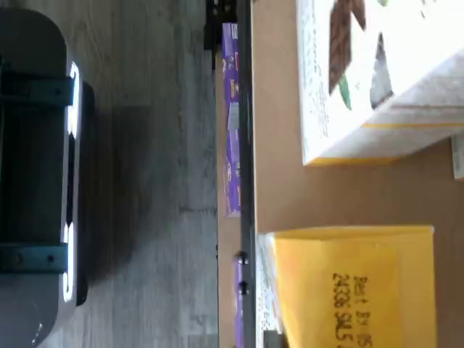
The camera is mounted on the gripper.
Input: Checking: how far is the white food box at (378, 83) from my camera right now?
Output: The camera is 14.6 cm from the white food box at (378, 83).
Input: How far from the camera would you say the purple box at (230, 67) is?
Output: About 74.0 cm.
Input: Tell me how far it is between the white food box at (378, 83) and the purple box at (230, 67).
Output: 61.8 cm or so.
